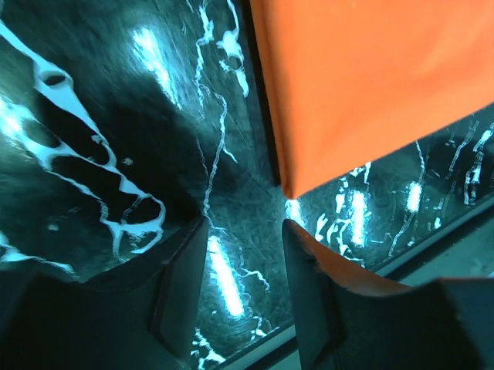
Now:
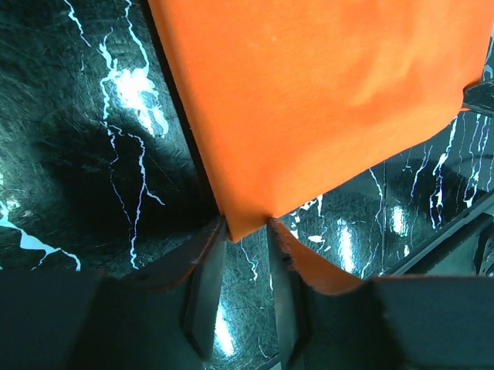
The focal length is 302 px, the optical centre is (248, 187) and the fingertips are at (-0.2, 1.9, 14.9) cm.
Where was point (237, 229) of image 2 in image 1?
[297, 187]
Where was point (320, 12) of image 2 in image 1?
out of view
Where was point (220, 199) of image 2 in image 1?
[286, 158]
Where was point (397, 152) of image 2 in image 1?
[445, 124]
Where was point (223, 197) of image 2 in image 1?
[290, 156]
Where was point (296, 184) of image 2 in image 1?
[355, 147]
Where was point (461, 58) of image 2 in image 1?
out of view
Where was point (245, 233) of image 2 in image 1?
[302, 191]
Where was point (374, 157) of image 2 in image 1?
[425, 127]
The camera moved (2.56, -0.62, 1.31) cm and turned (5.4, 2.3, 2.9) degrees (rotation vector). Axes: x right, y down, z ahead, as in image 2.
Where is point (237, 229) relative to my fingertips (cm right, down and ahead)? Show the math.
Match in image 1: (297, 187)
Lens distortion: small
Corrected for the turn = (297, 187) rotated by (-5.4, -2.3, -2.9) degrees = (285, 213)
Parallax in x = 285 - 237 = 48 px
Pixels from centre = 285 - 248 = 37 px
Depth = (focal length × move right - pixels from centre × move ahead) / parallax = (302 × 2.56 - 37 × 1.31) / 48 = (773.12 - 48.47) / 48 = 724.65 / 48 = 15.1 cm
Right of the camera = (x - centre x) × depth / focal length = (237 - 248) × 15.1 / 302 = -0.5 cm
Down from the camera = (y - centre y) × depth / focal length = (229 - 187) × 15.1 / 302 = 2.1 cm
Offset = (right, down, depth) - fingertips = (-0.5, 2.1, 15.1) - (-0.2, 1.9, 14.9) = (-0.3, 0.2, 0.2) cm
Between the fingers? yes
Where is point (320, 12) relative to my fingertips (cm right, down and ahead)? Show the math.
Match in image 1: out of view, so can't triangulate
Depth by eye ≈ 13.1 cm
Right of the camera = (x - centre x) × depth / focal length = (320 - 248) × 13.1 / 302 = 3.1 cm
Down from the camera = (y - centre y) × depth / focal length = (12 - 187) × 13.1 / 302 = -7.6 cm
Offset = (right, down, depth) - fingertips = (3.1, -7.6, 13.1) - (-0.2, 1.9, 14.9) = (3.3, -9.5, -1.8) cm
Between the fingers? no
